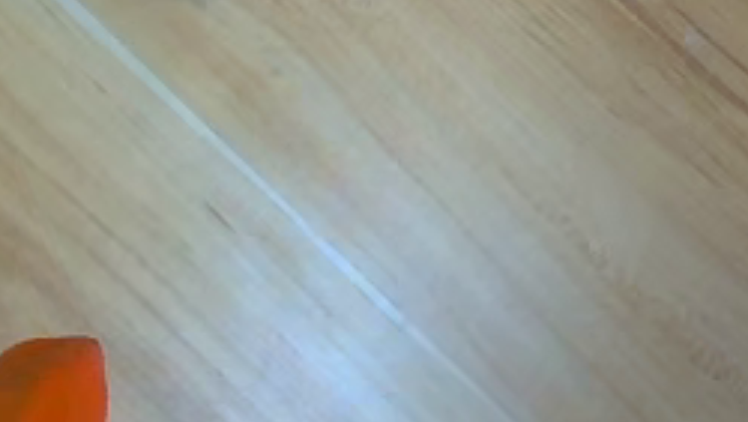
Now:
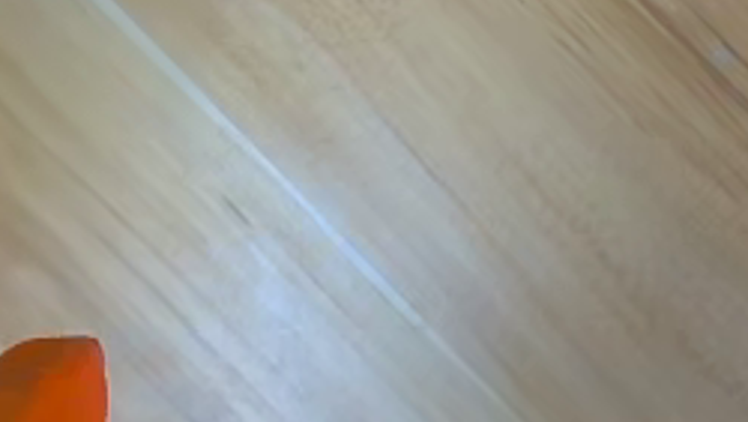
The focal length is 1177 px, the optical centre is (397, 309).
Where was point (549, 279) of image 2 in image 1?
[530, 272]
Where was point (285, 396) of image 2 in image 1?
[272, 399]
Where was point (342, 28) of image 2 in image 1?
[316, 32]
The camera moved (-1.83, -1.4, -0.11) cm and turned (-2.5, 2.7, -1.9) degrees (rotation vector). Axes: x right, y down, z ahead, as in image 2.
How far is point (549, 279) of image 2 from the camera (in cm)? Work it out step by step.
Match in image 1: (530, 272)
Lens distortion: small
Corrected for the turn = (530, 272) rotated by (2.5, -2.7, 1.9) degrees = (476, 224)
Shift in x = 476 - 549 = -73 px
Pixels from centre = 476 - 397 = 79 px
Depth = (focal length × move right - pixels from centre × move ahead) / shift = (1177 × (-1.83) - 79 × (-0.11)) / (-73) = (-2153.91 - (-8.69)) / (-73) = -2145.22 / (-73) = 29.4 cm
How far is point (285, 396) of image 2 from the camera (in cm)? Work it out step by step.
Match in image 1: (272, 399)
Lens distortion: small
Corrected for the turn = (272, 399) rotated by (2.5, -2.7, 1.9) degrees = (214, 343)
Shift in x = 214 - 285 = -71 px
Pixels from centre = 214 - 397 = -183 px
Depth = (focal length × move right - pixels from centre × move ahead) / shift = (1177 × (-1.83) - (-183) × (-0.11)) / (-71) = (-2153.91 - 20.13) / (-71) = -2174.04 / (-71) = 30.6 cm
